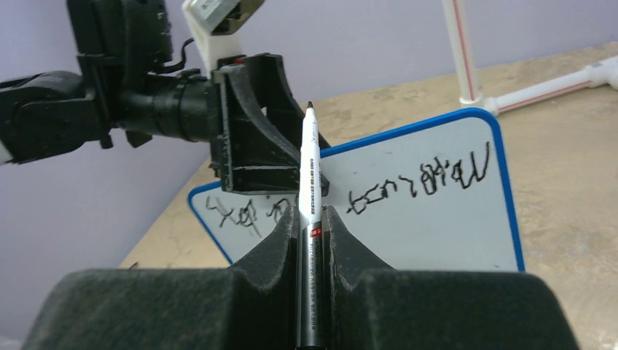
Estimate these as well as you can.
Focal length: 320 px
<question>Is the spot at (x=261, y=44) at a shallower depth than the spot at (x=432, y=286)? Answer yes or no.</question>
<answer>no</answer>
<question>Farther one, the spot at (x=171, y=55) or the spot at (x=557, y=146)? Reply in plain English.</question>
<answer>The spot at (x=557, y=146) sits farther back.</answer>
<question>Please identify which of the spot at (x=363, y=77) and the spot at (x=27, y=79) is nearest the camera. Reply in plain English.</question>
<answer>I'd say the spot at (x=27, y=79).</answer>
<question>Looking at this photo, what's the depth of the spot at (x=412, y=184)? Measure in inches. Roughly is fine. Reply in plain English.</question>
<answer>Approximately 10 in.</answer>
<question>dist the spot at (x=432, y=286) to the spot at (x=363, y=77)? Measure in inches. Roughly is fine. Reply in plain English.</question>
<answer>Roughly 31 in.</answer>
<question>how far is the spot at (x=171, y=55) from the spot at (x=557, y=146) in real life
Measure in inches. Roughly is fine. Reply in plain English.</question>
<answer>It comes to 19 in.</answer>
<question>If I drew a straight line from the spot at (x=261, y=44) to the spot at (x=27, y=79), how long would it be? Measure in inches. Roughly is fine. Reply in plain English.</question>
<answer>Straight line: 25 in.</answer>
